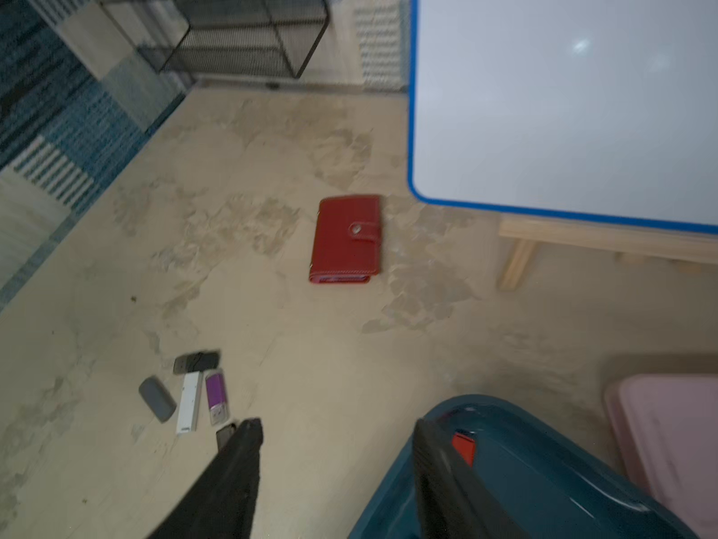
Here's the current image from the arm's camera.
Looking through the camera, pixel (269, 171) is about 472 mm away.
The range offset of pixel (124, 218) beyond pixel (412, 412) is 217 mm.
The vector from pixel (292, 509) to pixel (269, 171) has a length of 409 mm.
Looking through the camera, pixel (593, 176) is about 218 mm away.
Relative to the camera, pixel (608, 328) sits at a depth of 277 mm.
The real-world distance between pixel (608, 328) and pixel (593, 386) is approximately 51 mm.
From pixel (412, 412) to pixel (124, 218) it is 541 mm.
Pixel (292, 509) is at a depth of 258 mm.
